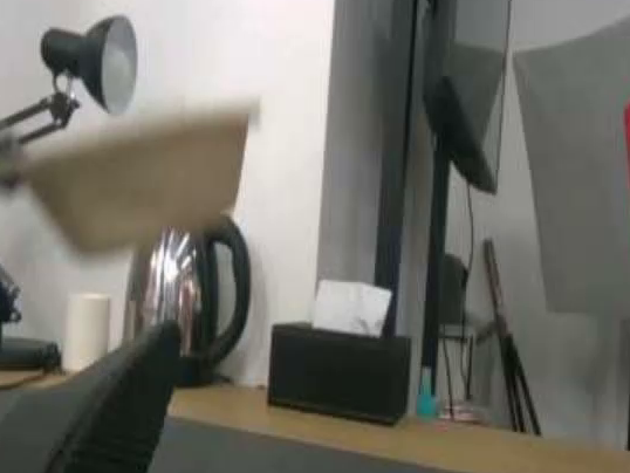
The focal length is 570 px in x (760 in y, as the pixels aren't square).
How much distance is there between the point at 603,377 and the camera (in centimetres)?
271.0

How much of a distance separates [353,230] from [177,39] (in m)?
0.419

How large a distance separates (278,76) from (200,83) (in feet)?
0.504

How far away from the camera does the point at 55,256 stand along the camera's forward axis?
3.850 ft

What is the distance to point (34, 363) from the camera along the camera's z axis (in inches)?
36.48

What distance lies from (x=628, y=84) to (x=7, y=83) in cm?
148.4

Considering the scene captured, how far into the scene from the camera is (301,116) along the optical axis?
985mm

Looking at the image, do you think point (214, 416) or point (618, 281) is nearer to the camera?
point (214, 416)

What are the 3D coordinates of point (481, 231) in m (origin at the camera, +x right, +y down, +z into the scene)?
(0.893, -0.019, 2.980)

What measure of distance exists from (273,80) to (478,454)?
58.4cm

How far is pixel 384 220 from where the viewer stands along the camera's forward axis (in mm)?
1039

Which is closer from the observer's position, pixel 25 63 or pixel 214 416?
pixel 214 416

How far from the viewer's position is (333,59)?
0.979 meters

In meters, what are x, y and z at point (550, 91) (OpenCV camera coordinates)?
(0.716, -0.328, 1.687)

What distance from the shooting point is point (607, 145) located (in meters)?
1.551

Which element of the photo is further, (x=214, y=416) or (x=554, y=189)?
(x=554, y=189)

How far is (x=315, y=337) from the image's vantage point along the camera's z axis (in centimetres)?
83.2
